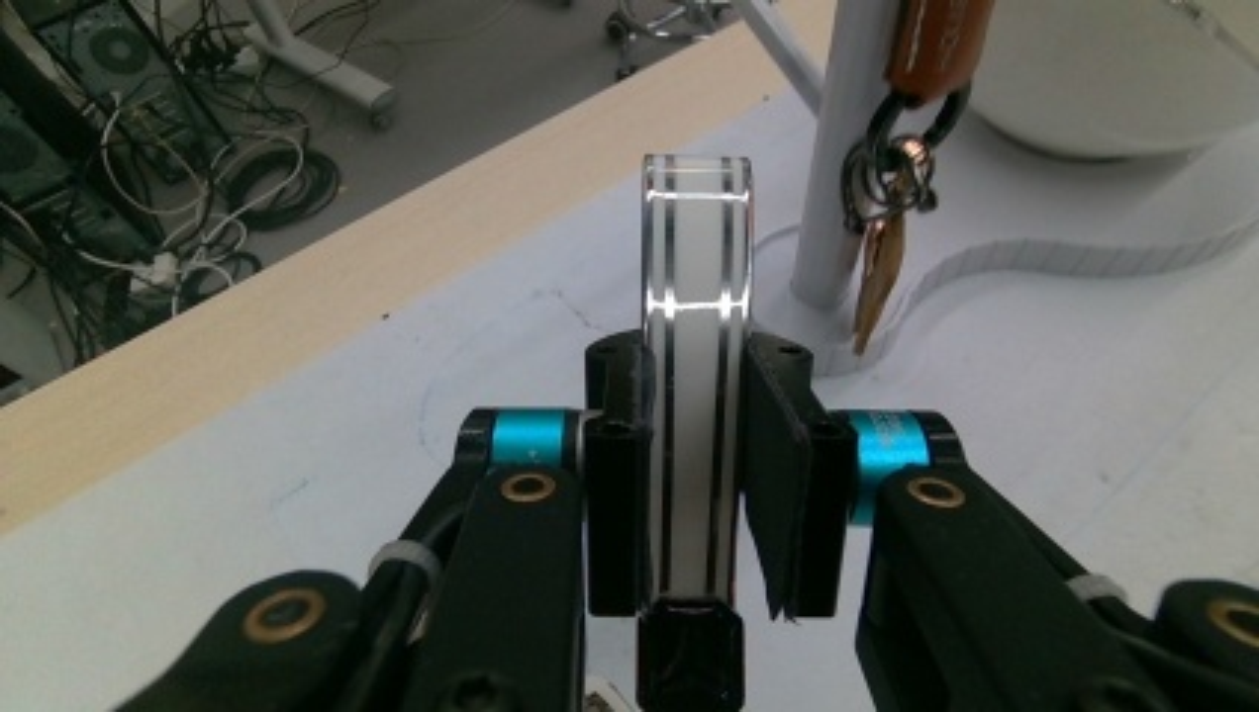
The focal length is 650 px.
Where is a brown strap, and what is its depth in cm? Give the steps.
Location: (924, 75)
Edges: (899, 41), (977, 59)
Apparent size = √((977 - 899)² + (59 - 41)²) = 80 px
Real size ≈ 1.6 cm
Depth = focal length × real size / apparent size = 650 × 1.6 / 80 = 13.0 cm
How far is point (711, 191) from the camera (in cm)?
9.9
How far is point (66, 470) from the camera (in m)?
0.245
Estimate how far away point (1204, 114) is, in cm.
19.8
